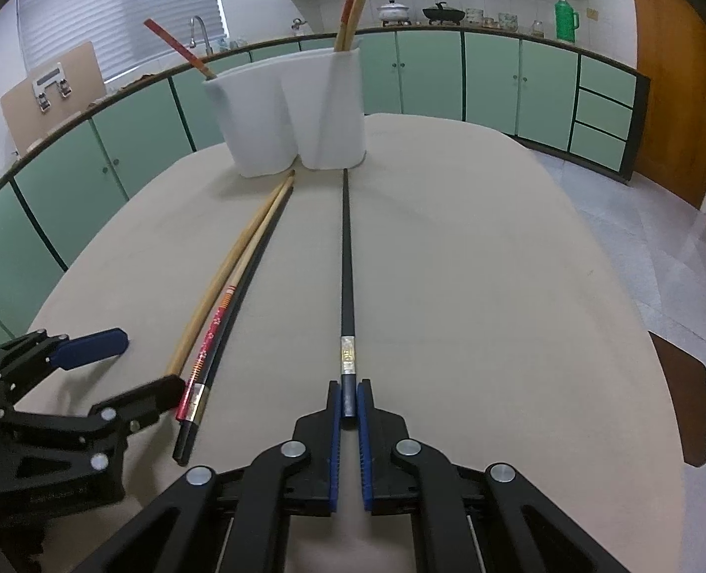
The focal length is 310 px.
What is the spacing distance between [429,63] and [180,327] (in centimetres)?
220.0

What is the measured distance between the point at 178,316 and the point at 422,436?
160 millimetres

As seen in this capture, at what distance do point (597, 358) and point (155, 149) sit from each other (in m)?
1.644

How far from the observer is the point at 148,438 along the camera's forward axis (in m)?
0.115

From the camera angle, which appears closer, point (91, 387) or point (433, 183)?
point (91, 387)

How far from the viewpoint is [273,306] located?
0.168 metres

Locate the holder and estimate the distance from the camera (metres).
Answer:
(293, 116), 0.254 metres

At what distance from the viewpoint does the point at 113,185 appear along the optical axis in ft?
3.363

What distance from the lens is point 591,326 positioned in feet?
0.423

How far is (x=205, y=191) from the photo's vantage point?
30.9cm

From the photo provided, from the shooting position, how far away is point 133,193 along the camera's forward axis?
1133 mm

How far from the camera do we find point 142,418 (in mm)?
98

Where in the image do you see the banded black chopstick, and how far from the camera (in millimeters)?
(346,270), 176 millimeters

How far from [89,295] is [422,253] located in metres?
0.299

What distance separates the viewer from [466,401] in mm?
115

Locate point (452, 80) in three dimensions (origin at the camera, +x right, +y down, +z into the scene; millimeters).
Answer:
(659, -1384, 1614)

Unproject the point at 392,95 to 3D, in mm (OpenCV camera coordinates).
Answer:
(297, -1435, 1948)

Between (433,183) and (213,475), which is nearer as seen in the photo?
(213,475)

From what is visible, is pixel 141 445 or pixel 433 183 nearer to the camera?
pixel 141 445
